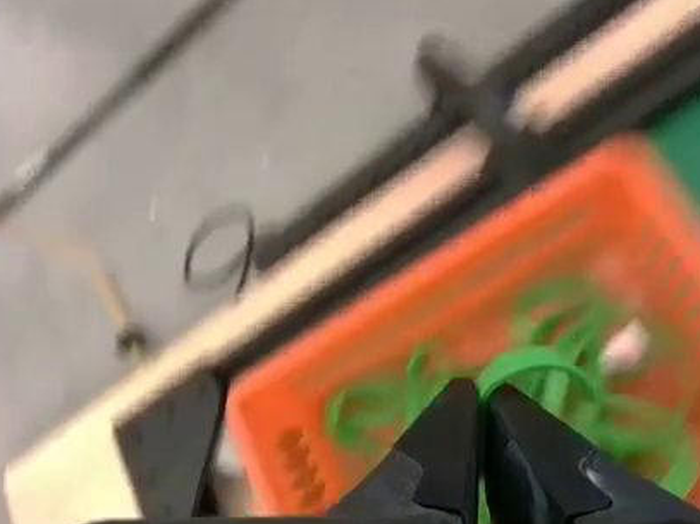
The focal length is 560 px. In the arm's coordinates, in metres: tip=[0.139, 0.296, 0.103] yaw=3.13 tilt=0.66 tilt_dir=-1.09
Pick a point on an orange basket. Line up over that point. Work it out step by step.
Orange basket: at (680, 304)
Spot straight below the gripper: (552, 419)
Gap right in the image ≈ 0.045 m
Gap up in the image ≈ 0.034 m
Image right, in the arm's axes = (cos(yaw), sin(yaw)) = (cos(3.13), sin(3.13)) = (-1.000, 0.012)
Image up, in the arm's axes = (-sin(yaw), cos(yaw)) = (-0.012, -1.000)
Move = gap right * image right + gap up * image up = 0.045 * (-1.000, 0.012) + 0.034 * (-0.012, -1.000) = (-0.045, -0.033) m
Target = tip + move = (0.139, 0.296) + (-0.045, -0.033) = (0.094, 0.263) m
Length of the move = sqrt((-0.045)^2 + (-0.033)^2) = 0.056 m
Already lined up (within 0.02 m)? 0.056 >= 0.02, so no
